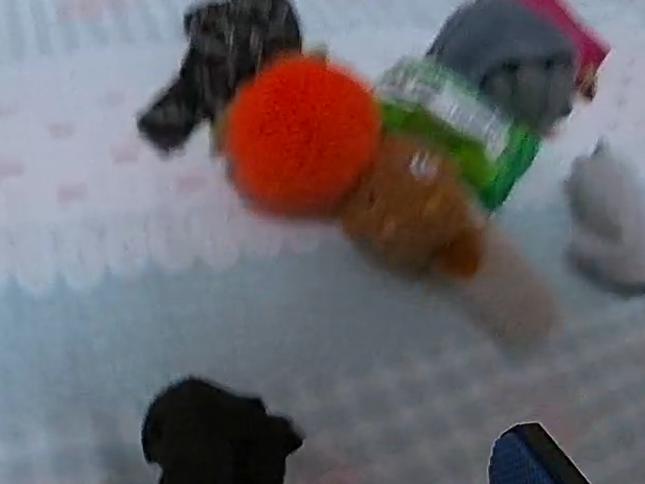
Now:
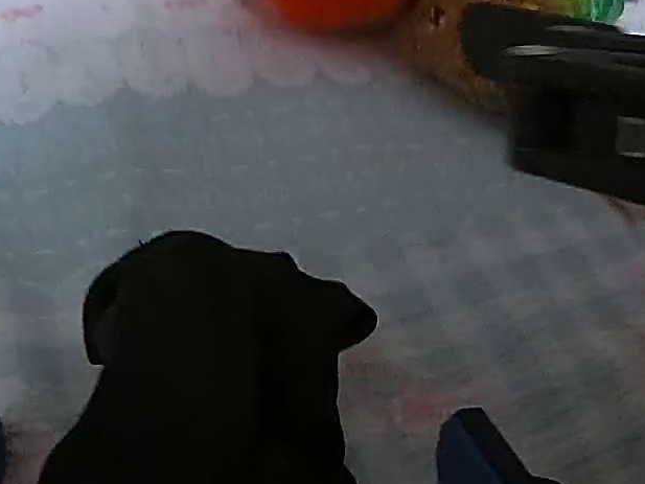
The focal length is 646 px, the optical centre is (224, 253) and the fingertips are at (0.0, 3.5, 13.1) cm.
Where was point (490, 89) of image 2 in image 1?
[406, 254]
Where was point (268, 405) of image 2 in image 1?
out of view
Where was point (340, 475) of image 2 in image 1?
out of view
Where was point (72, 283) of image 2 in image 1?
[127, 408]
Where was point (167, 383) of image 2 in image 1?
[192, 477]
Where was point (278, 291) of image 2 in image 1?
[249, 420]
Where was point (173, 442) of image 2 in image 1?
out of view
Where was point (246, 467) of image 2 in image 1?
out of view
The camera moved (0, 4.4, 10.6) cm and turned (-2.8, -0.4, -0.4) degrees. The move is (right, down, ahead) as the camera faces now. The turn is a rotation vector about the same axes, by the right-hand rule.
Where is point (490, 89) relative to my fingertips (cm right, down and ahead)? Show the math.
Same point in image 1: (406, 254)
Lens distortion: too large to triangulate
Estimated depth ≈ 21.0 cm
Right of the camera ≈ 9.4 cm
Down from the camera ≈ -5.8 cm
Offset = (right, down, depth) - fingertips = (9.4, -5.8, 21.0) - (0.0, 3.5, 13.1) = (9.4, -9.3, 7.9) cm
Between the fingers? no
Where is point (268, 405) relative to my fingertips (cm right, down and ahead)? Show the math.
Same point in image 1: out of view, so can't triangulate
Estimated depth ≈ 12.1 cm
Right of the camera = (x - centre x) · depth / focal length = (268 - 224) · 12.1 / 646 = 0.8 cm
Down from the camera = (y - centre y) · depth / focal length = (405 - 253) · 12.1 / 646 = 2.8 cm
Offset = (right, down, depth) - fingertips = (0.8, 2.8, 12.1) - (0.0, 3.5, 13.1) = (0.8, -0.7, -1.0) cm
Between the fingers? yes
